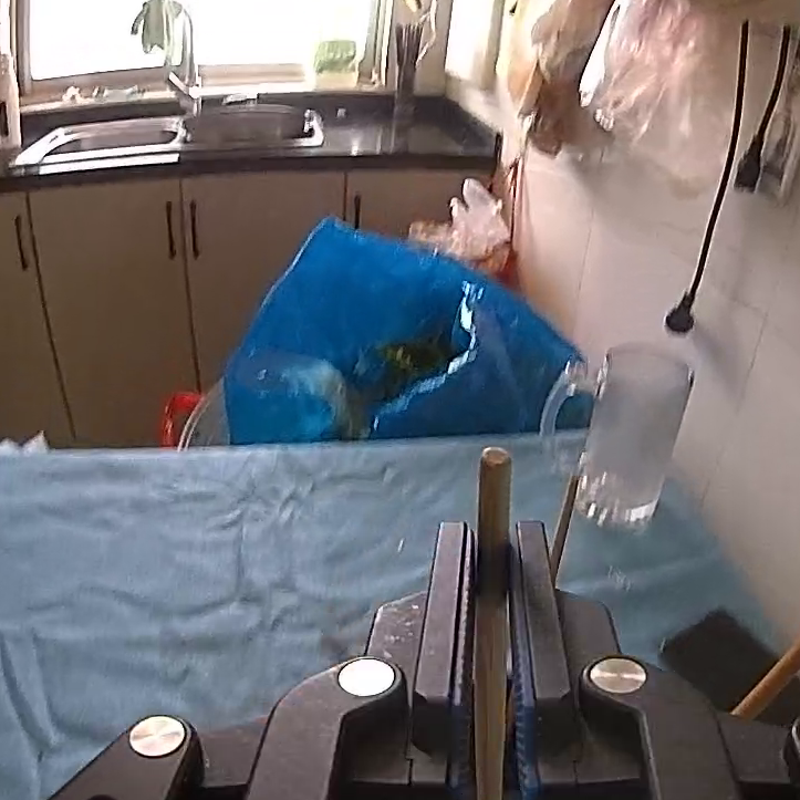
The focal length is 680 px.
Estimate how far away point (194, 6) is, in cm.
165.8
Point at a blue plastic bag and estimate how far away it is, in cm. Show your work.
Location: (388, 346)
Opposite edges: (242, 335), (550, 322)
Size in pixels = √((550 - 242)² + (335 - 322)²) = 308 px
True size ≈ 40.5 cm
Distance = focal length × true size / size in pixels = 680 × 40.5 / 308 = 89.4 cm
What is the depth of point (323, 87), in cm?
182.5
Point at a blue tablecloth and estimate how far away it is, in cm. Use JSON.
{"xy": [145, 623], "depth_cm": 44.1}
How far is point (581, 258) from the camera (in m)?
1.12
